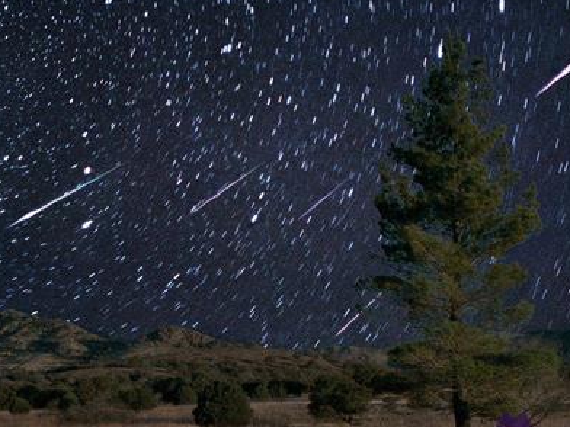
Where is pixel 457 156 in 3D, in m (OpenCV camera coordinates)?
(4.64, -1.55, 21.48)

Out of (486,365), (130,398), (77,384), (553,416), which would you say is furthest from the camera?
(77,384)

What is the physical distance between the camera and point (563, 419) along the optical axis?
3515 cm

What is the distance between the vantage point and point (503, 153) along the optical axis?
21828 mm

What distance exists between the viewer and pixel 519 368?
66.4ft

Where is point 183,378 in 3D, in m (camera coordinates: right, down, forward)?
(-7.51, 12.25, 58.67)

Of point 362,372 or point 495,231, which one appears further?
point 362,372

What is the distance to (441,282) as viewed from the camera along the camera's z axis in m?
21.0

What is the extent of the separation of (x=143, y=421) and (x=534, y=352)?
21391 millimetres

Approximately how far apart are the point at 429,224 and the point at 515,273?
2.59m

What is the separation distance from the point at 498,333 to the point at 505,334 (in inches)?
7.6

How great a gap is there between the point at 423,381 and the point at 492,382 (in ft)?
5.96

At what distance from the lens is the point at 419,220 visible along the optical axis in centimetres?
2171

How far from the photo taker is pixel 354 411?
113ft

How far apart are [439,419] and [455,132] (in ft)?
60.8

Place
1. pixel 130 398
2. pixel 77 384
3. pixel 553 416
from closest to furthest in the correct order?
pixel 553 416 < pixel 130 398 < pixel 77 384

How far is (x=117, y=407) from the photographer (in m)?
41.9

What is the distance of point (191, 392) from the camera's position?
50453mm

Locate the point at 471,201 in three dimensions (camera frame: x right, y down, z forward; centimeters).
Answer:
(490, -33, 2093)

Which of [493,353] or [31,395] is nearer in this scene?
[493,353]

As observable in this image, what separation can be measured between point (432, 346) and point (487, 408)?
6.96 ft

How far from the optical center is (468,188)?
21.1 meters

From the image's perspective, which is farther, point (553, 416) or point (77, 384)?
point (77, 384)
